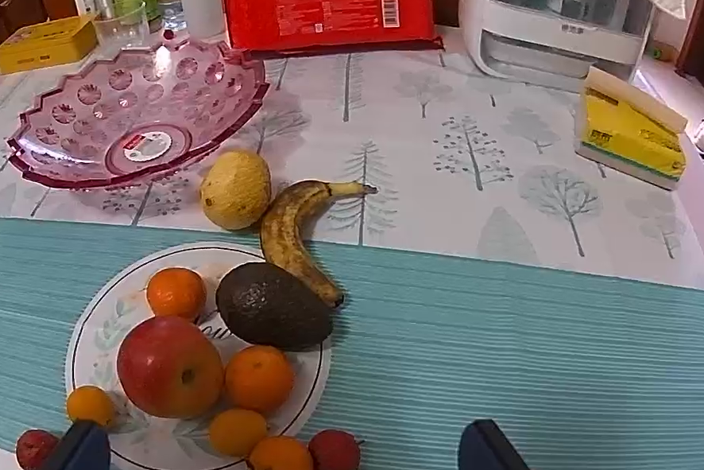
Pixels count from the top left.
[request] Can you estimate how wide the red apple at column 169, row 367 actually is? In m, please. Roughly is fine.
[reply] ~0.07 m
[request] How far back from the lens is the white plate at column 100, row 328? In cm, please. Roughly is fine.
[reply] ~37 cm
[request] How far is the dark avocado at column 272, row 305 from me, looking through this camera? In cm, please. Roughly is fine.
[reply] ~33 cm
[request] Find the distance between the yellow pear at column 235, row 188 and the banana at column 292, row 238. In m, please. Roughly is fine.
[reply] ~0.06 m
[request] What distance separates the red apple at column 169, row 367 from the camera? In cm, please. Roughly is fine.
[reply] ~29 cm
